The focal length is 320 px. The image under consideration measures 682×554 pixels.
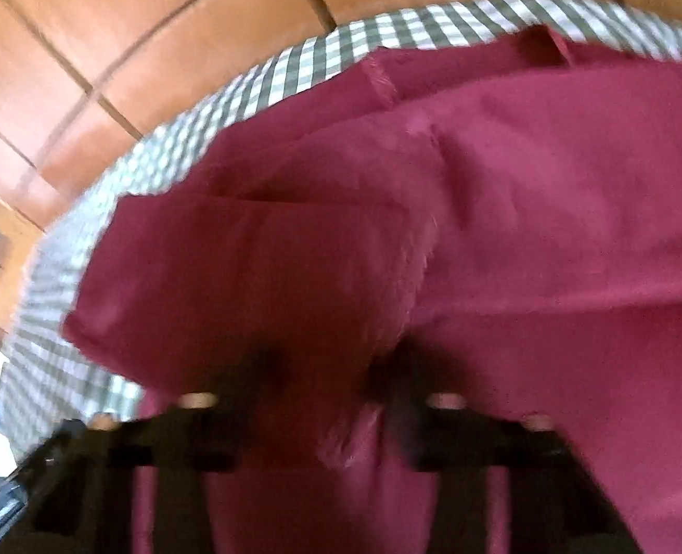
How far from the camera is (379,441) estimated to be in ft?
0.343

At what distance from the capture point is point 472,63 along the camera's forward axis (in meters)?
0.172

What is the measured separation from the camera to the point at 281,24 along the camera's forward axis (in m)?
0.286

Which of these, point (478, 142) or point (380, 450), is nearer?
point (380, 450)

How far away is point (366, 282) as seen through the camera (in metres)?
0.117

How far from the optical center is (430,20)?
230 mm

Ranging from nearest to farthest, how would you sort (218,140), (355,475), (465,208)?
(355,475) < (465,208) < (218,140)

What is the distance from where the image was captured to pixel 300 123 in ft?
0.669

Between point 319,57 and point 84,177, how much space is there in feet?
1.891

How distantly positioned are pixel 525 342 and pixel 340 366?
0.228ft

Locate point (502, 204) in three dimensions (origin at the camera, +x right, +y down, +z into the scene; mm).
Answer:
(66, -29, 117)

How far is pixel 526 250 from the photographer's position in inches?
4.36

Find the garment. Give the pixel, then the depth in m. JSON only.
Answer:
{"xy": [526, 227], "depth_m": 0.112}

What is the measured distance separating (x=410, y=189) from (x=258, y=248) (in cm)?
7.1

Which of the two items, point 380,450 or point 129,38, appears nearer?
point 380,450

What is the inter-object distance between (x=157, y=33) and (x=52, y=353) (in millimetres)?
448

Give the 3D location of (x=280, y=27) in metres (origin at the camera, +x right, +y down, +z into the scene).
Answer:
(-0.065, -0.291, 0.290)

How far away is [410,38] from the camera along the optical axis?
0.744ft
